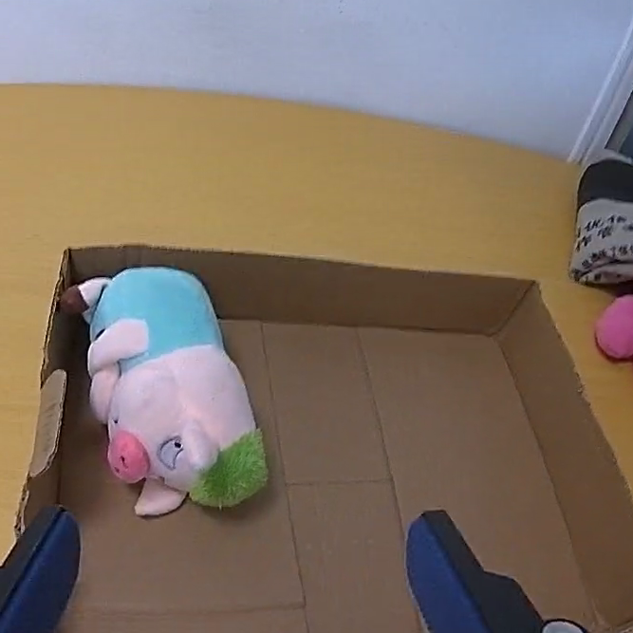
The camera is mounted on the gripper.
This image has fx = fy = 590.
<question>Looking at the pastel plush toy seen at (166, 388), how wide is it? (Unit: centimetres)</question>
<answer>10.0</answer>
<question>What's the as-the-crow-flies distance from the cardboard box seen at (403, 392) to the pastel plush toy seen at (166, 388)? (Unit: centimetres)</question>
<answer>23.0</answer>
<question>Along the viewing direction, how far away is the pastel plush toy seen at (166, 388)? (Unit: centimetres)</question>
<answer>35.2</answer>
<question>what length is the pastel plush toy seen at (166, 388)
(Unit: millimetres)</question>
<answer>169</answer>
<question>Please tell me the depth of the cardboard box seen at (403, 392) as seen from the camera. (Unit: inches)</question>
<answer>19.2</answer>
